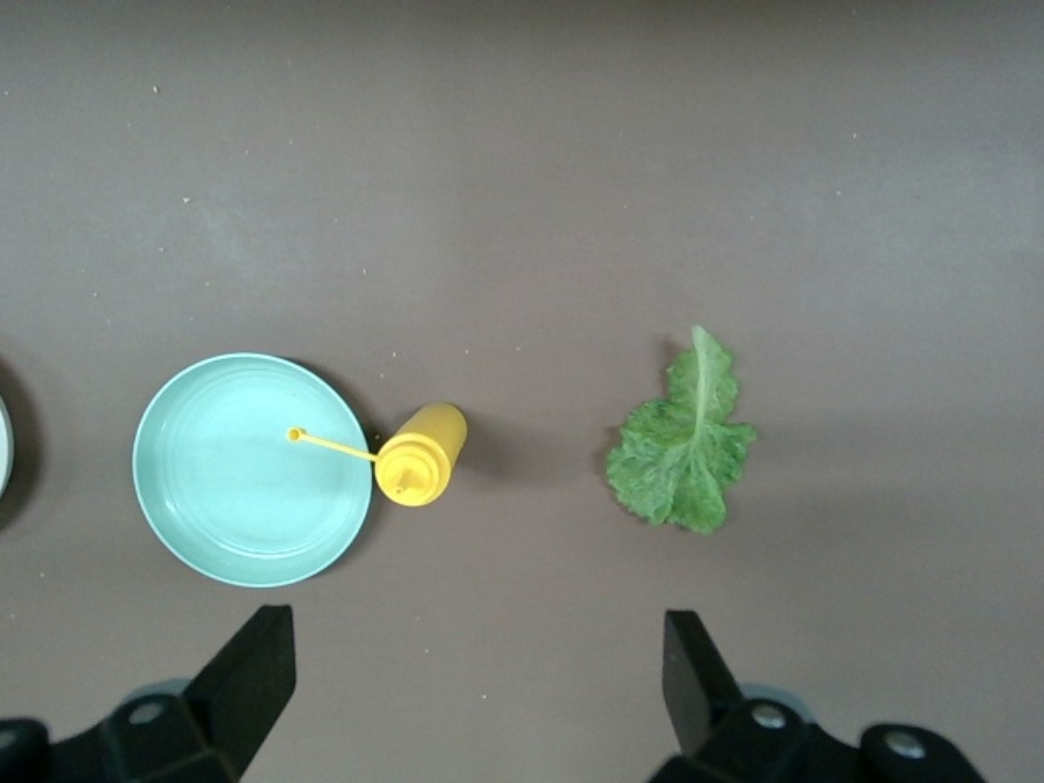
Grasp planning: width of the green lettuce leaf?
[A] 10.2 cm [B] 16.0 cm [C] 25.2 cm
[A]
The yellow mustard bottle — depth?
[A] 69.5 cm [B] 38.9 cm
[B]
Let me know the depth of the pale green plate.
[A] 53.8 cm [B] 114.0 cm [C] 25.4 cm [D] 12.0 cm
[A]
